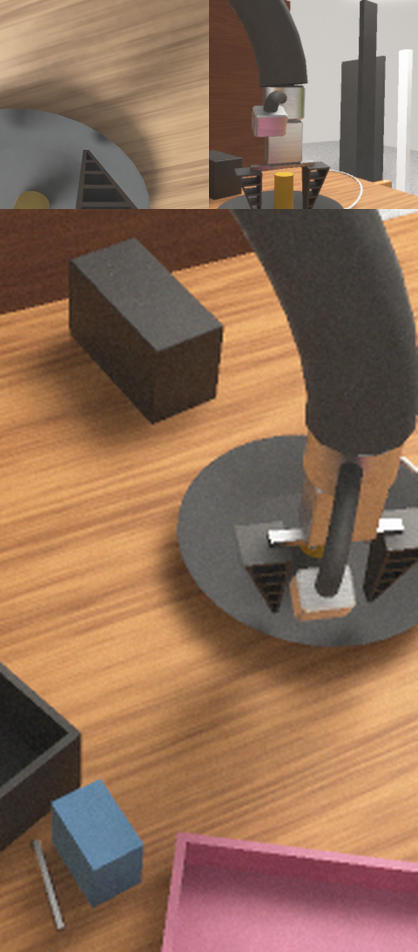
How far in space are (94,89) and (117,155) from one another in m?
0.053

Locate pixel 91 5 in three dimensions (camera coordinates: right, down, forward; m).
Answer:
(-0.009, -0.065, 0.148)

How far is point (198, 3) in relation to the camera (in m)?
0.149

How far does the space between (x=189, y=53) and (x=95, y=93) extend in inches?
2.90

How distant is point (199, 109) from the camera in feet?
0.587

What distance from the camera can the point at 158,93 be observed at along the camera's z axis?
0.569ft

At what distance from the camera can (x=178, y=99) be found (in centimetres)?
17.6

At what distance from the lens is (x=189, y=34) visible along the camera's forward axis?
0.512ft

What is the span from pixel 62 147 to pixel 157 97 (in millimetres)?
87

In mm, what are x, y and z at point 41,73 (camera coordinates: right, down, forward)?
(-47, -23, 166)

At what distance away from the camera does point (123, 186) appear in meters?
0.190

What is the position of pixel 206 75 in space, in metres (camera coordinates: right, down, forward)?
(0.075, -0.021, 0.168)

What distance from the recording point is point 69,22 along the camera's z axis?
15.2cm

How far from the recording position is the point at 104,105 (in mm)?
177

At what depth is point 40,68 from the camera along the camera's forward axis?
165 mm
